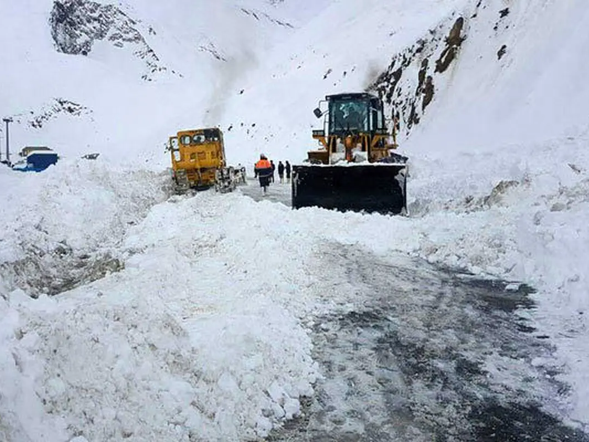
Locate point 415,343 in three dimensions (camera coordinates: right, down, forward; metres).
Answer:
(1.27, 1.29, 5.90)

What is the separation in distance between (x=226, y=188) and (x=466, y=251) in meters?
15.7

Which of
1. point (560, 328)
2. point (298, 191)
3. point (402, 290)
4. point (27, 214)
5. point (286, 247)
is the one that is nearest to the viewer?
point (560, 328)

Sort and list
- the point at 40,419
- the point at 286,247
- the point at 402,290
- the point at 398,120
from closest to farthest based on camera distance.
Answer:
the point at 40,419
the point at 402,290
the point at 286,247
the point at 398,120

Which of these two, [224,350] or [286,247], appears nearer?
[224,350]

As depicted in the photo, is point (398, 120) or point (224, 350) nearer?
point (224, 350)

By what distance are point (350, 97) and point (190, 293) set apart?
11.2 meters

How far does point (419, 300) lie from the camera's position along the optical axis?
7502mm

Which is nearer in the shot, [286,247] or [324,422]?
[324,422]

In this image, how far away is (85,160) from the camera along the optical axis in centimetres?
2453

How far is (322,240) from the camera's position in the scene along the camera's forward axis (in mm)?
10754

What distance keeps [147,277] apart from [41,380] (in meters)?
4.39

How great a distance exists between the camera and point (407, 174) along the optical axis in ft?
47.8

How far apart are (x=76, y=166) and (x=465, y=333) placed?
1880 centimetres

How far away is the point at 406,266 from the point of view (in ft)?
30.7

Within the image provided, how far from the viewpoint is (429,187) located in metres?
18.0

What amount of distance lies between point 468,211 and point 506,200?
0.92 metres

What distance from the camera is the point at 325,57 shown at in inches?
2350

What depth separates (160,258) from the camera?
9.12m

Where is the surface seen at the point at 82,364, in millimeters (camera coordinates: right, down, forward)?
(-1499, 1017, 3929)

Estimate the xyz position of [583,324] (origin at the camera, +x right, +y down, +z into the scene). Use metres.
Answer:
(3.24, 1.15, 6.33)

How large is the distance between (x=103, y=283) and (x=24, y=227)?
4.35 meters

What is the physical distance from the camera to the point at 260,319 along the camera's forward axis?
5.79 metres
